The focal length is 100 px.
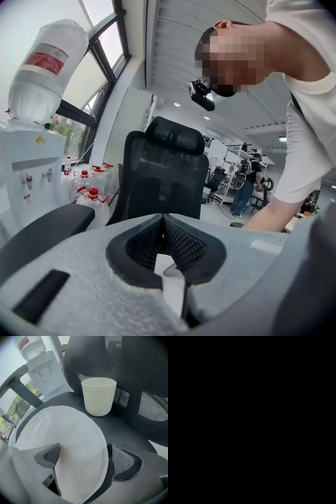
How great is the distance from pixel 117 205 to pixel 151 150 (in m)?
0.318

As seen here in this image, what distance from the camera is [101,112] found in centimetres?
129.0

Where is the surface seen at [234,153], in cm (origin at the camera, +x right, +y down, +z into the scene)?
(232.2, -48.3, 314.7)

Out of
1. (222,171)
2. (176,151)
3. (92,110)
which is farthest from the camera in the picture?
(222,171)

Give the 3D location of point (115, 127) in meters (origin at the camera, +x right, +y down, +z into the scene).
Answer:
(-0.842, -0.649, 1.394)

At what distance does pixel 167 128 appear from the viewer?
530 mm

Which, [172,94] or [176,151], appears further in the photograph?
[172,94]

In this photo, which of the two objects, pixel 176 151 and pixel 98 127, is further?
pixel 98 127

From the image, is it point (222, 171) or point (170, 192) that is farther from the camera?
point (222, 171)

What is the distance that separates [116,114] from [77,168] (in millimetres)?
1012

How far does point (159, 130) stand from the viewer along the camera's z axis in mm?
512

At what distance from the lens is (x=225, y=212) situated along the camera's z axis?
7.788 feet

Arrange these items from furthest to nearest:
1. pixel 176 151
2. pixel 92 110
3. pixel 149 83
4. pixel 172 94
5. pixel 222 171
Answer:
pixel 222 171 > pixel 172 94 > pixel 149 83 > pixel 92 110 > pixel 176 151

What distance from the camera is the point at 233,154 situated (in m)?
3.139

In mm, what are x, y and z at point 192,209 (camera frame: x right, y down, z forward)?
(137, 230, 521)

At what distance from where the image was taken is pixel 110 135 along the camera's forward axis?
4.600ft

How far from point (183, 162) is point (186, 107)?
9.643ft

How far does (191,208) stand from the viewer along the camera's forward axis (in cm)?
52.0

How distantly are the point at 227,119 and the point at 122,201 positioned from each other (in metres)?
3.863

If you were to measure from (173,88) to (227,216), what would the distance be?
146.85 inches

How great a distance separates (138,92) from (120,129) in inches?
27.15

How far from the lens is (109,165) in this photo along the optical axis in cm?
134.0

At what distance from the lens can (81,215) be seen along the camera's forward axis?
15.7 centimetres
